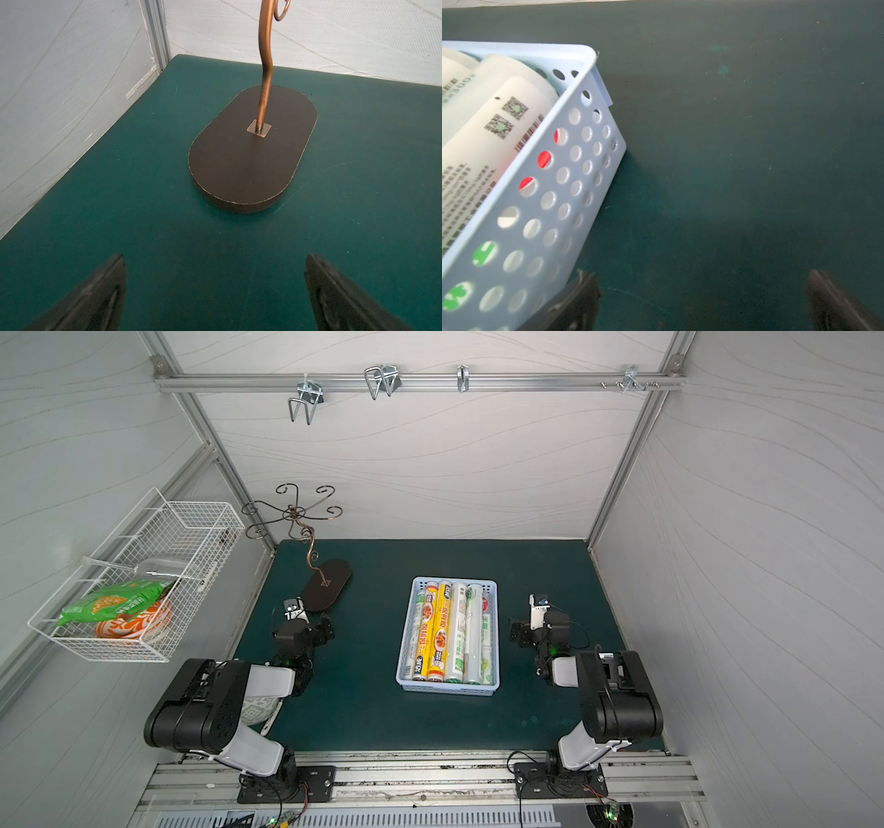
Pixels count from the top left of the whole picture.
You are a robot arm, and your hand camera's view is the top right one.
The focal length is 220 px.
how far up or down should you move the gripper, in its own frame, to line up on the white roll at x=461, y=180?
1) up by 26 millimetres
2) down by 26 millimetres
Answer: 1
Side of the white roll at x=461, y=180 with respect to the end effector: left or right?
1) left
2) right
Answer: 1
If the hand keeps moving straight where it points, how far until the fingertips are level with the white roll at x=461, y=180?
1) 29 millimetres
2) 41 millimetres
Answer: 2
